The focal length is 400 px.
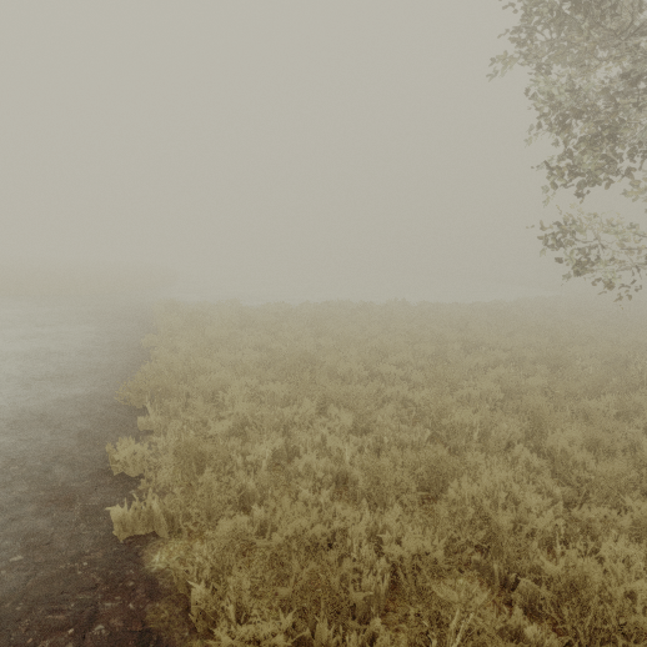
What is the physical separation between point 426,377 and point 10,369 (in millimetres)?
9241

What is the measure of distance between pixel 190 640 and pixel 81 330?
1241cm

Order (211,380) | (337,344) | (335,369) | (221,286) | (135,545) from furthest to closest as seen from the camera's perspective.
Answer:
(221,286) → (337,344) → (335,369) → (211,380) → (135,545)

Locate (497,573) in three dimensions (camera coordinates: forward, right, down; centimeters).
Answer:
(365, 151, 220)

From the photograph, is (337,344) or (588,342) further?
(588,342)

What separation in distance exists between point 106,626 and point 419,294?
113 feet

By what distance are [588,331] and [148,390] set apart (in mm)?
15523

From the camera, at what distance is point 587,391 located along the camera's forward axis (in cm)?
878

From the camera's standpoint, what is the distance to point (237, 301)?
57.8 ft

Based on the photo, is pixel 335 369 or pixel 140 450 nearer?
pixel 140 450

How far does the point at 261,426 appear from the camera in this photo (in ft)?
20.3

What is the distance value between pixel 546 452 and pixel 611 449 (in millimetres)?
777

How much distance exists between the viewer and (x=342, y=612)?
2889 millimetres

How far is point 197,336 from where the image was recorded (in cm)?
1085

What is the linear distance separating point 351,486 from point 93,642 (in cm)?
293

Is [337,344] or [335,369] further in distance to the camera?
[337,344]

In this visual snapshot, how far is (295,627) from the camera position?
296 centimetres

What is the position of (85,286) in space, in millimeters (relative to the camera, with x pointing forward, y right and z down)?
(21892, -13673, -2104)

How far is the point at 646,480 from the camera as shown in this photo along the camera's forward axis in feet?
17.4

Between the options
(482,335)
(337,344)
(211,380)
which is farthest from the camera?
(482,335)

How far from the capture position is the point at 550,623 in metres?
3.41

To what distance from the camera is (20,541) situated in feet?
12.1

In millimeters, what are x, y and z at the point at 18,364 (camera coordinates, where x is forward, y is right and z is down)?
(9017, -7311, 974)
